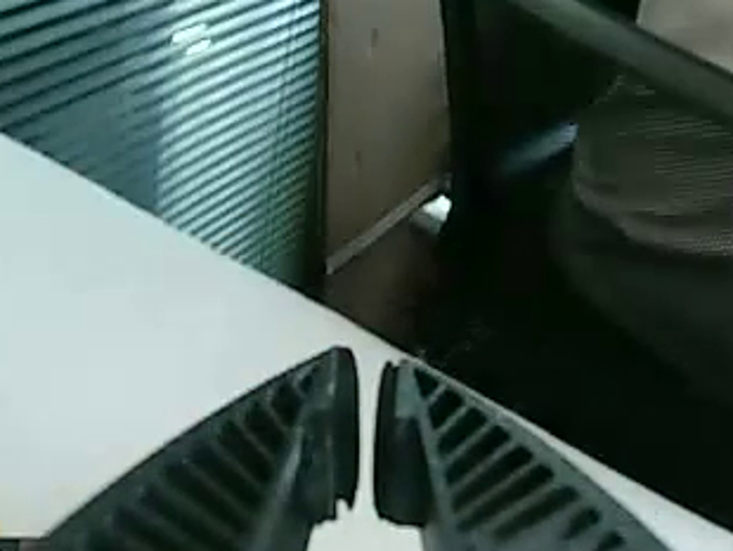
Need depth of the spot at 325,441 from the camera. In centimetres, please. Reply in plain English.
The z-distance from the camera to the spot at 325,441 is 12.6 centimetres.
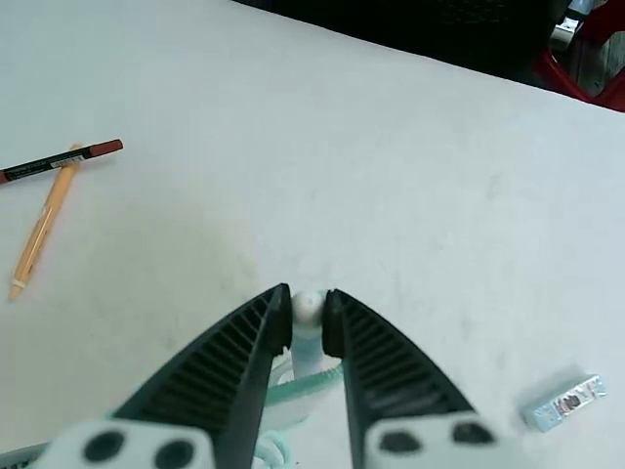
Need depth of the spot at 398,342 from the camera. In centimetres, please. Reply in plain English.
The z-distance from the camera to the spot at 398,342 is 10.8 centimetres.
